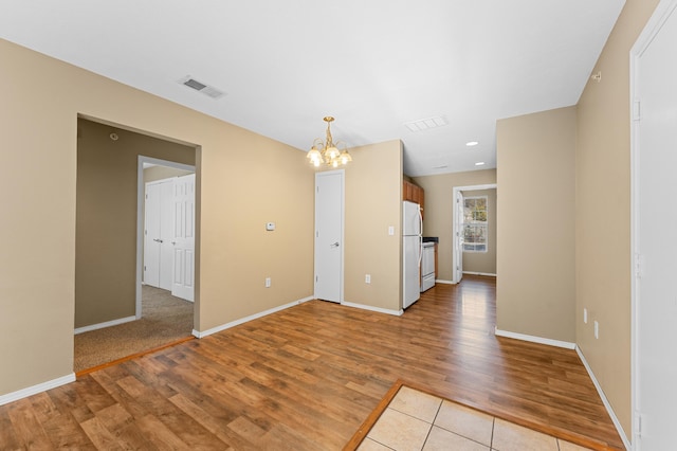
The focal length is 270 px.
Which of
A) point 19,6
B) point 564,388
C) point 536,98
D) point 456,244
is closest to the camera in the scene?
point 19,6

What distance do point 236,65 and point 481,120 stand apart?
2.82 metres

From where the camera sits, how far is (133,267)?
12.2 feet

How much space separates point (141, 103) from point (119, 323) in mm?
2805

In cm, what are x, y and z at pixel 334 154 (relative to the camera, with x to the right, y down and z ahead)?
(-4, -79, 296)

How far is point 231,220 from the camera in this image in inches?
138

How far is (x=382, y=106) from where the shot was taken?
2973 millimetres

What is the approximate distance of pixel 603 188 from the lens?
2.02 metres

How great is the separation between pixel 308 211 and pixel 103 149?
290cm

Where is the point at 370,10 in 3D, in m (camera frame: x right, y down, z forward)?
(0.20, -1.33, 1.67)

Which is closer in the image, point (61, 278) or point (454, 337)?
point (61, 278)

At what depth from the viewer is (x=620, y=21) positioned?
5.50 feet

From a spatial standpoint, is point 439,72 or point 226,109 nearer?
point 439,72

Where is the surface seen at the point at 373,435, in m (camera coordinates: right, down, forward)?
(0.22, 1.29, 1.65)

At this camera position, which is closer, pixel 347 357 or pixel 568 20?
pixel 568 20

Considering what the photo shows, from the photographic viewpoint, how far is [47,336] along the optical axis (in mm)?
2123

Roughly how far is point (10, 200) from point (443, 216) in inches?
265

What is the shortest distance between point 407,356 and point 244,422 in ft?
5.25

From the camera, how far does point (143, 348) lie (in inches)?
111

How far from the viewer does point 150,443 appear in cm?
159

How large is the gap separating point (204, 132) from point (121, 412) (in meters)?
2.73

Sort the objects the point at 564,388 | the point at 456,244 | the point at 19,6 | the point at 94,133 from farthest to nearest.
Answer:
1. the point at 456,244
2. the point at 94,133
3. the point at 564,388
4. the point at 19,6

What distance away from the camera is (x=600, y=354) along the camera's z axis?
2076 mm
